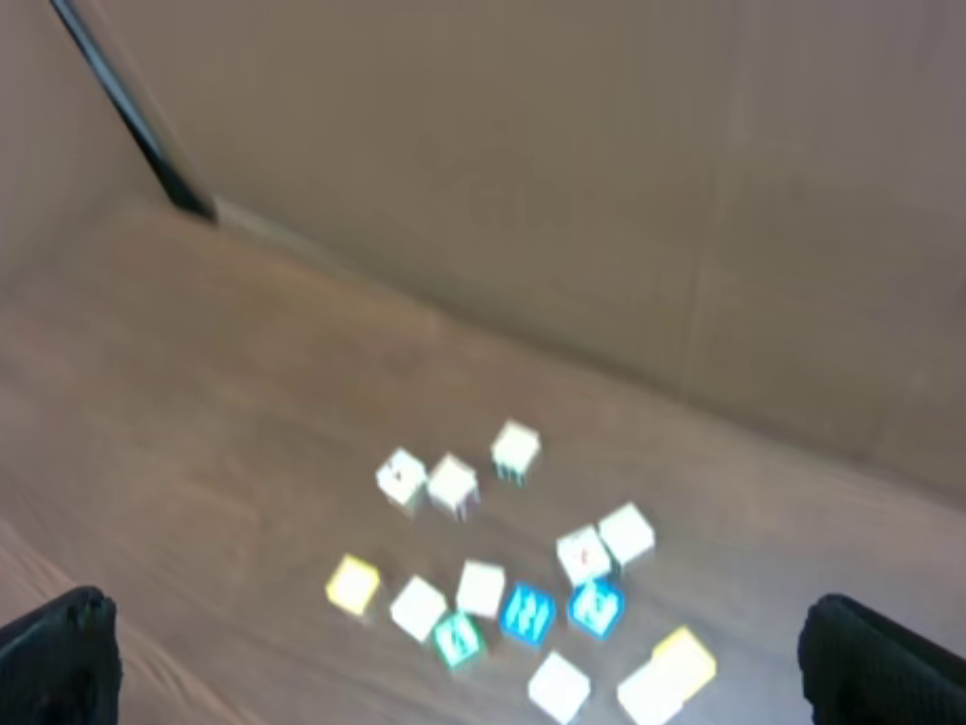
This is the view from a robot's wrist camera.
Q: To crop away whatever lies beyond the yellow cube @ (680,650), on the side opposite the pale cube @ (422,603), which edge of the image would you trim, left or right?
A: right
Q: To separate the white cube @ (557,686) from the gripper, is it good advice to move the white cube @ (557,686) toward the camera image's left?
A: no
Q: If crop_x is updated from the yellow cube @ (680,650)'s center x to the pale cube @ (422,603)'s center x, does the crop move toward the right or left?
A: left
